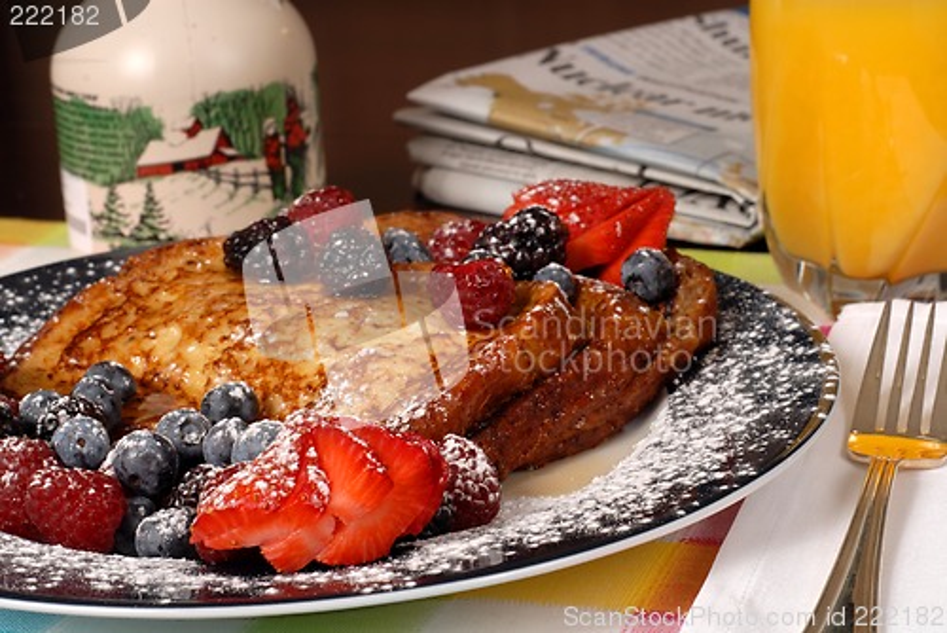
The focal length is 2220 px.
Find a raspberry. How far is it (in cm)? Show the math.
Pixel: (76, 508)
Endpoints: (27, 489), (120, 524)
Apparent size = sqrt((120 - 27)^2 + (524 - 489)^2) = 99 px
Physical size ≈ 2.5 cm
Depth = focal length * physical size / apparent size = 2220 * 2.5 / 99 = 56.1 cm
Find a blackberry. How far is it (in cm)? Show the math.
Pixel: (525, 241)
Endpoints: (472, 249), (567, 235)
Apparent size = sqrt((567 - 472)^2 + (249 - 235)^2) = 96 px
Physical size ≈ 2.9 cm
Depth = focal length * physical size / apparent size = 2220 * 2.9 / 96 = 67.1 cm
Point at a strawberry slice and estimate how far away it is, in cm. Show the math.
Pixel: (576, 201)
Endpoints: (514, 201), (644, 196)
Apparent size = sqrt((644 - 514)^2 + (201 - 196)^2) = 130 px
Physical size ≈ 4.1 cm
Depth = focal length * physical size / apparent size = 2220 * 4.1 / 130 = 70.0 cm
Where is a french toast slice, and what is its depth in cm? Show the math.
Pixel: (605, 370)
Endpoints: (497, 465), (713, 277)
Apparent size = sqrt((713 - 497)^2 + (465 - 277)^2) = 286 px
Physical size ≈ 8.2 cm
Depth = focal length * physical size / apparent size = 2220 * 8.2 / 286 = 63.7 cm
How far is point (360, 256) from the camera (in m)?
0.65
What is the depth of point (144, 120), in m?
0.82
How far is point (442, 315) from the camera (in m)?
0.63
